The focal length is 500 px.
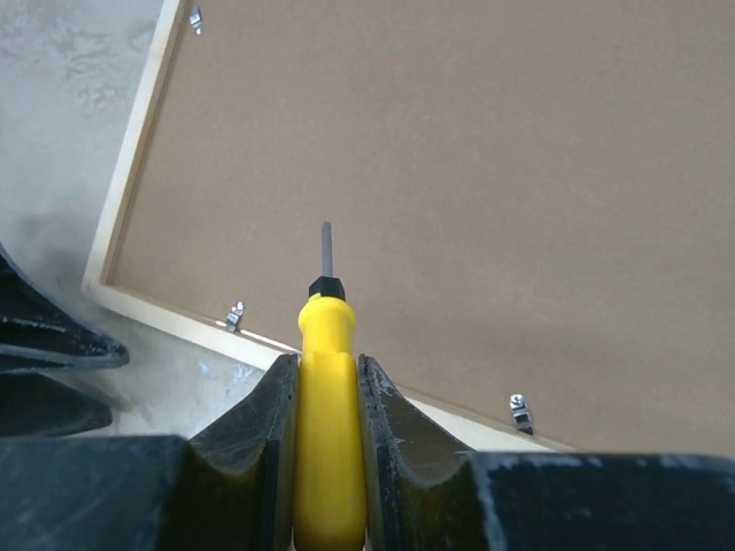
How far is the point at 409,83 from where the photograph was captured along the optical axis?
301 millimetres

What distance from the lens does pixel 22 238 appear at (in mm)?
394

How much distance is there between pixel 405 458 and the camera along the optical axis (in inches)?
2.86

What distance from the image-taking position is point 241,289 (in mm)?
324

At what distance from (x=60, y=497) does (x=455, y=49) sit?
311 mm

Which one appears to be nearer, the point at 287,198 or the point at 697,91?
the point at 697,91

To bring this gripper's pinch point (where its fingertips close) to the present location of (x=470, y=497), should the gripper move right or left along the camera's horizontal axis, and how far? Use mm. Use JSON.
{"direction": "right", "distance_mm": 19}

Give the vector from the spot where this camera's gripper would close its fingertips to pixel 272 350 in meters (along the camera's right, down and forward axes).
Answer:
(-0.048, 0.018, 0.157)

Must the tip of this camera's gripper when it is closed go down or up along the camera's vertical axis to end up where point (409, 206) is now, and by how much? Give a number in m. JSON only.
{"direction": "up", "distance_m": 0.069}

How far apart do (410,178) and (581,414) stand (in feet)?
0.522

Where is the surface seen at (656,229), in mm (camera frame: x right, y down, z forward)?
(145, -23, 259)

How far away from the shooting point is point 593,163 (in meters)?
0.269

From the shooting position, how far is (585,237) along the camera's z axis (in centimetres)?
26.8

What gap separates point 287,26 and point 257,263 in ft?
0.520

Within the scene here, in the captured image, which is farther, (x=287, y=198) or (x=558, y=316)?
(x=287, y=198)

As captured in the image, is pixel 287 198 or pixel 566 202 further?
pixel 287 198

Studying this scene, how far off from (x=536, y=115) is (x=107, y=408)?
333 mm

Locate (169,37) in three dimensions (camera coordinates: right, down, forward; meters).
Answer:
(-0.144, -0.173, 0.354)

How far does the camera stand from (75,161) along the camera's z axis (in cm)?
38.5

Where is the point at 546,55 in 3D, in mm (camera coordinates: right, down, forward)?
(98, -121, 281)

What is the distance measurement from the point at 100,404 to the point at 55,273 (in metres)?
0.120

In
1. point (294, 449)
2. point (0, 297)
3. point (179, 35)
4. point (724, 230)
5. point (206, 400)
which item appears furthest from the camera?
point (179, 35)

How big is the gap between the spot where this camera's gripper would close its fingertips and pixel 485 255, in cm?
15.9

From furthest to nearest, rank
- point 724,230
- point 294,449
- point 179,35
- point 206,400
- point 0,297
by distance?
point 179,35 > point 206,400 > point 0,297 > point 724,230 > point 294,449

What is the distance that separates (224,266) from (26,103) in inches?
9.96

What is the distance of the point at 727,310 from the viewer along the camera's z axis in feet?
0.824

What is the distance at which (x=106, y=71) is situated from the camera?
1.263 ft
